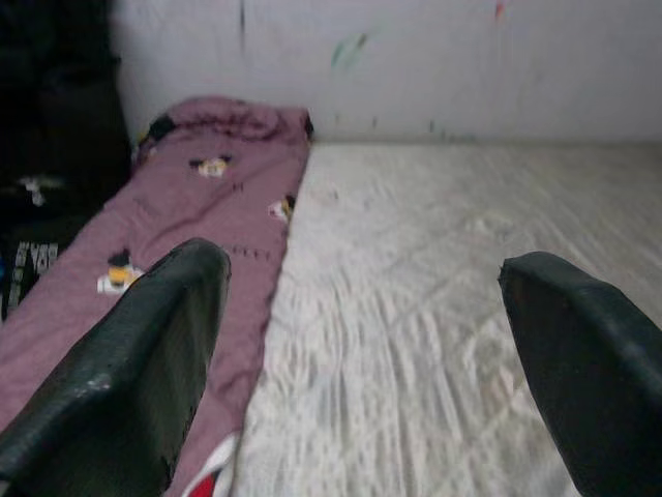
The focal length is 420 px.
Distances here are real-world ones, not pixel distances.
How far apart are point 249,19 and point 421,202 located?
0.724 metres

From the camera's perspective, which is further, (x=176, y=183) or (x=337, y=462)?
(x=176, y=183)

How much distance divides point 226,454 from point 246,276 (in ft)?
1.076

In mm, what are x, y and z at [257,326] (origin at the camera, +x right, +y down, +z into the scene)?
(-113, 126, 632)

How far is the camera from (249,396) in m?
0.541

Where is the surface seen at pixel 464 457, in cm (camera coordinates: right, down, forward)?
(15.0, 24.2, 47.4)

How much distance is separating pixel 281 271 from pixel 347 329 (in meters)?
0.188

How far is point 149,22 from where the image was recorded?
1188 mm

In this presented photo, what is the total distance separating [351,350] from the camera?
2.005 feet

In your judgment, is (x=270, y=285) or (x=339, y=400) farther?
(x=270, y=285)

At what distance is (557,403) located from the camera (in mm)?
80

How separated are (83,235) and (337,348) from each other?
1.905 ft

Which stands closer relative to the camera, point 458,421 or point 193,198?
point 458,421

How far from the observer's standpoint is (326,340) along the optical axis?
629mm

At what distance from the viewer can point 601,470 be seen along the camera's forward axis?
68mm

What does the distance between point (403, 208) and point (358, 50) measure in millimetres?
562

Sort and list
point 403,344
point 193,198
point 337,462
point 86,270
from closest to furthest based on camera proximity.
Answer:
point 337,462 → point 403,344 → point 86,270 → point 193,198

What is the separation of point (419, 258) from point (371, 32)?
2.502ft

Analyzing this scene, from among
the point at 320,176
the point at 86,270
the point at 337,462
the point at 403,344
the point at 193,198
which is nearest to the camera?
the point at 337,462

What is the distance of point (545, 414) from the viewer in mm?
85

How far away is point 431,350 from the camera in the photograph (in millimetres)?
611

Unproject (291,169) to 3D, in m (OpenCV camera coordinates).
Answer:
(-0.107, -0.192, 1.102)

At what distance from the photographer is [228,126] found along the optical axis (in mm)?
1252
